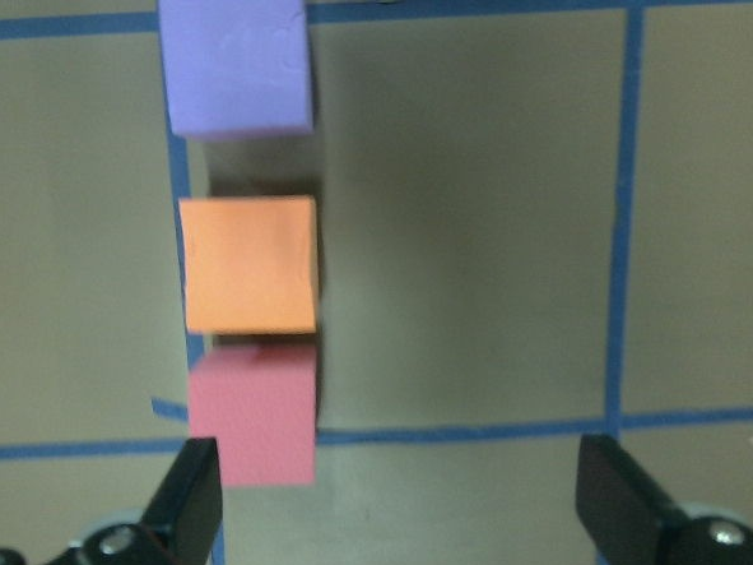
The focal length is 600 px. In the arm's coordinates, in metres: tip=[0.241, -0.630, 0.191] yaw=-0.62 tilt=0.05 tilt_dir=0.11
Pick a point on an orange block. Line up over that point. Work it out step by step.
Orange block: at (250, 248)
Going straight down, the gripper lands at: (372, 317)
Error right in the image ≈ -0.058 m
Error up in the image ≈ 0.045 m
Image right, in the arm's axes = (cos(yaw), sin(yaw)) = (cos(-0.62), sin(-0.62)) = (0.814, -0.581)
Image up, in the arm's axes = (-sin(yaw), cos(yaw)) = (0.581, 0.814)
Move = error right · image right + error up · image up = -0.058 · (0.814, -0.581) + 0.045 · (0.581, 0.814) = (-0.021, 0.070) m
New position = tip + move = (0.241, -0.630) + (-0.021, 0.070) = (0.220, -0.560) m
Distance to move = √((-0.021)² + 0.070²) = 0.073 m
Lined up to begin with (within 0.02 m)? 0.073 ≥ 0.02, so no
